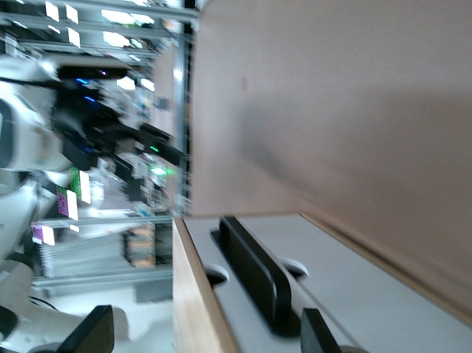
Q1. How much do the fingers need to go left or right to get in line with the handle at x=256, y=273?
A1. 0.033 m to the right

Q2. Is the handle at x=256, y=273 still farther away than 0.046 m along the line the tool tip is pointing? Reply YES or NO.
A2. YES

